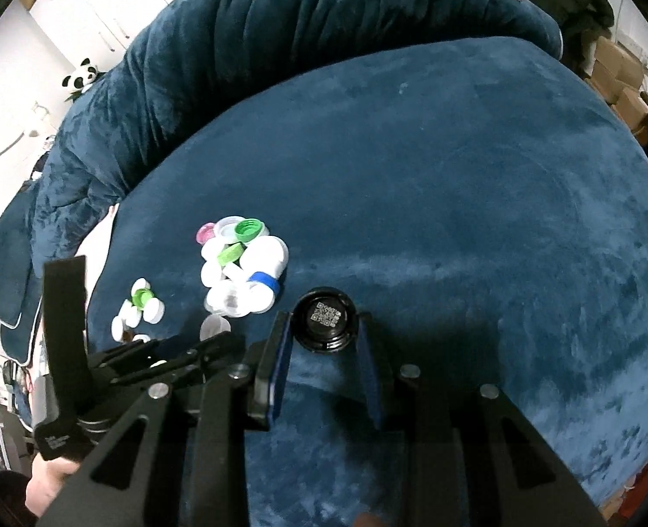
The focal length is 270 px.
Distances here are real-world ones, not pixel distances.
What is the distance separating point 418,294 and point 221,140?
417 mm

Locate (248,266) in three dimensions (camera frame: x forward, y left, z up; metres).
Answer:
(0.246, 0.071, -0.003)

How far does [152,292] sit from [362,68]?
0.495 metres

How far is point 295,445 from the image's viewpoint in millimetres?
192

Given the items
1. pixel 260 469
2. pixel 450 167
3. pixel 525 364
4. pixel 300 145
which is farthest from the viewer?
pixel 300 145

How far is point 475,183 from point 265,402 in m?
0.259

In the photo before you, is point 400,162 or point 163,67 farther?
point 163,67

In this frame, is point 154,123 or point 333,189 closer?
point 333,189

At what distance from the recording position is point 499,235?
0.200 metres

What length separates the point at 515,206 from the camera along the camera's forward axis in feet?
0.664

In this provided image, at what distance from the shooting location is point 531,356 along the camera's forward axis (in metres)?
0.157

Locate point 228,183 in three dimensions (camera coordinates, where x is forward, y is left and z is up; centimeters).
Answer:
(35.9, 13.8, 11.6)

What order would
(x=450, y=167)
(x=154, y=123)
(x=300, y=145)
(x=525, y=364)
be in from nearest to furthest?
(x=525, y=364)
(x=450, y=167)
(x=300, y=145)
(x=154, y=123)

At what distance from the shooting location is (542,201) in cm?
19.2

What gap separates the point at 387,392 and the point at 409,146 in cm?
27.2

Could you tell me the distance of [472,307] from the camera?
188 millimetres

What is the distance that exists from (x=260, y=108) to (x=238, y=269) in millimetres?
334

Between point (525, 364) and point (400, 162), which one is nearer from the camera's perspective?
point (525, 364)

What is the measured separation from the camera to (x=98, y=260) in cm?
45.0

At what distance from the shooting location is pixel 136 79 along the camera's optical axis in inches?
13.53

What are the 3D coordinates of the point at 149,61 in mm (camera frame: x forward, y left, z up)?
(324, 340, 397)

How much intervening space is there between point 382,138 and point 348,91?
0.456 ft

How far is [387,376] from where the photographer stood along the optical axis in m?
0.080
